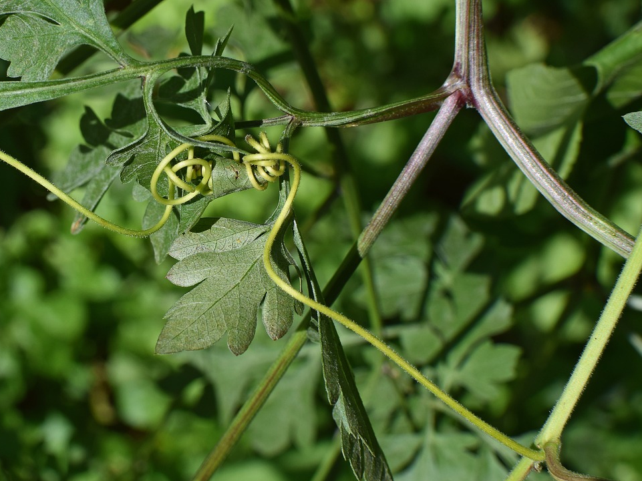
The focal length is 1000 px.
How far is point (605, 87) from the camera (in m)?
0.207
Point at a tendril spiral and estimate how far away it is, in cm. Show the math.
Location: (202, 168)
Endpoints: (149, 181), (281, 153)
Apparent size = √((281 - 149)² + (181 - 153)²) = 135 px
Actual size ≈ 2.1 cm
Depth = focal length · actual size / apparent size = 1000 · 2.1 / 135 = 15.6 cm
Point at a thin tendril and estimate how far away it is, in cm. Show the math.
Location: (359, 329)
Endpoints: (246, 157), (534, 459)
Apparent size = √((534 - 246)² + (459 - 157)²) = 417 px
Actual size ≈ 6.4 cm
Depth = focal length · actual size / apparent size = 1000 · 6.4 / 417 = 15.3 cm
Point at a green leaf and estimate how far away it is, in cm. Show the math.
Location: (226, 289)
Endpoints: (193, 348), (256, 225)
Apparent size = √((256 - 193)² + (348 - 225)²) = 138 px
Actual size ≈ 2.1 cm
Depth = focal length · actual size / apparent size = 1000 · 2.1 / 138 = 15.2 cm
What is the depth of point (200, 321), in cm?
15.3
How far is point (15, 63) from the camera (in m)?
0.159
